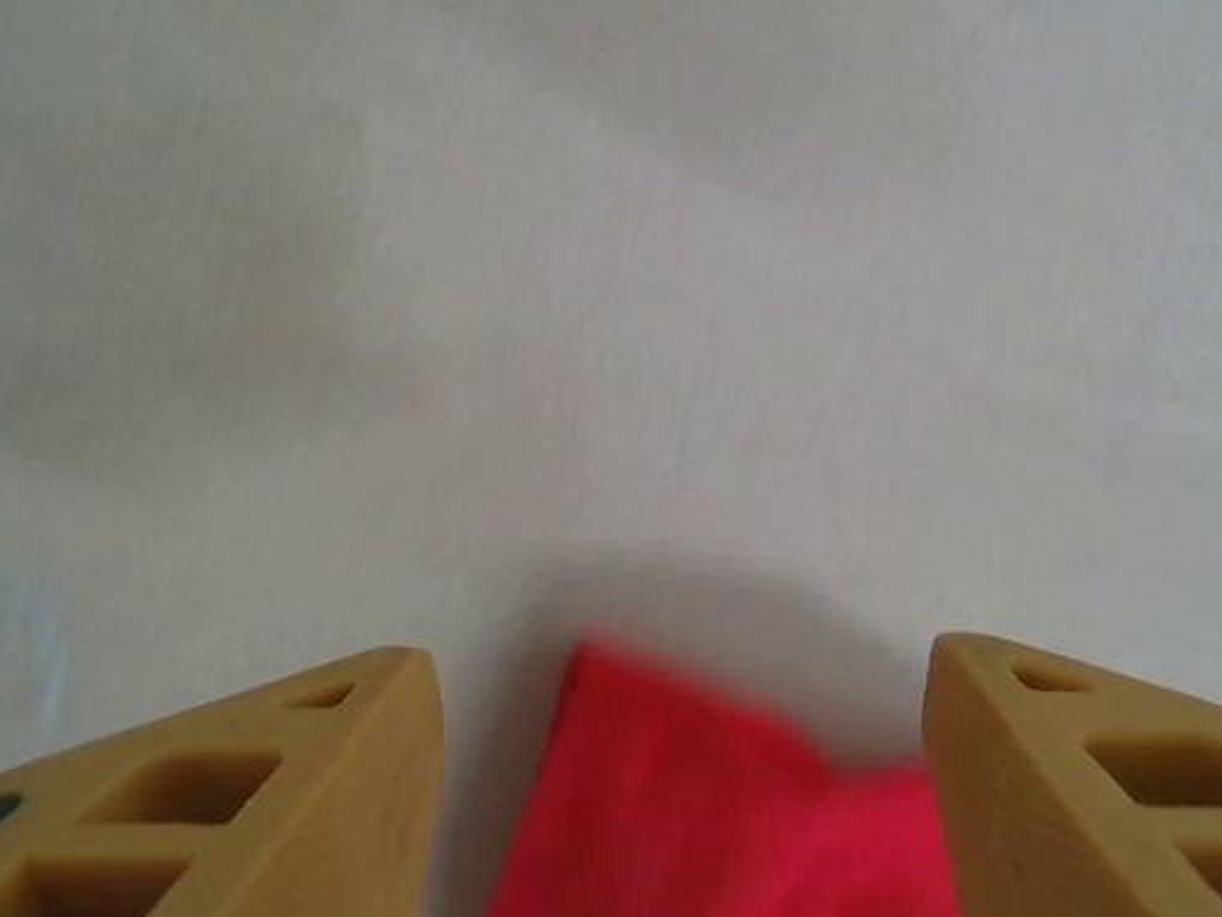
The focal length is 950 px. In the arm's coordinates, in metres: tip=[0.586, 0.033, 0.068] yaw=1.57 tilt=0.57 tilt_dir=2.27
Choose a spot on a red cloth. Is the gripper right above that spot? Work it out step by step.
Red cloth: pixel (684, 809)
Spot straight below the gripper: (546, 558)
Gap right in the image: about 0.016 m
Gap up in the image: about -0.035 m
Image right, in the arm's axes = (cos(yaw), sin(yaw)) = (cos(1.57), sin(1.57)) = (0.001, 1.000)
Image up, in the arm's axes = (-sin(yaw), cos(yaw)) = (-1.000, 0.001)
Move = gap right * image right + gap up * image up = 0.016 * (0.001, 1.000) + (-0.035) * (-1.000, 0.001) = (0.035, 0.016) m
Goal = tip + move = (0.586, 0.033) + (0.035, 0.016) = (0.621, 0.049) m
Length of the move = sqrt(0.035^2 + 0.016^2) = 0.038 m
Lined up (within 0.02 m)? 0.038 >= 0.02, so no
